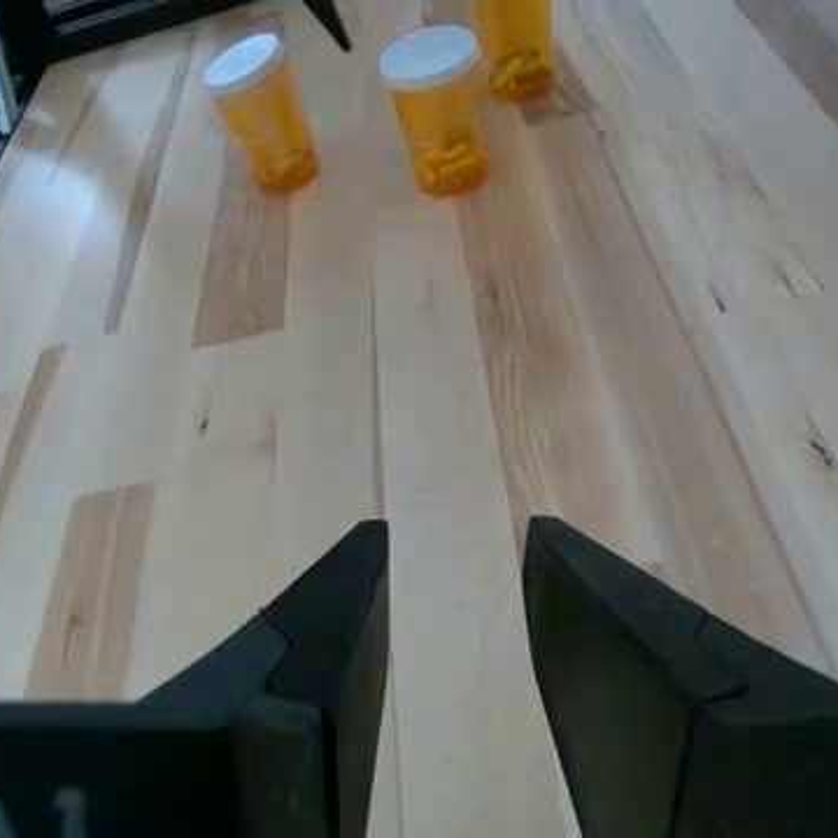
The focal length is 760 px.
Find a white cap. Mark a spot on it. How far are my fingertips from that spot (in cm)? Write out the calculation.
Where the fingertips would meet: at (454, 557), depth ≈ 10.9 cm
White cap: at (431, 57), depth ≈ 33.7 cm
Ahead = object depth - fingertip depth = 33.7 - 10.9 = 22.8 cm
Right of the fingertips ≈ 1.2 cm
Down from the fingertips ≈ -18.3 cm
Distance = √(ahead² + right² + down²) = √(22.8² + 1.2² + (-18.3)²) = 29.3 cm
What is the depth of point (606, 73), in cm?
41.6
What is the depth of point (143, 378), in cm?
35.5
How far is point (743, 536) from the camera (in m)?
0.232
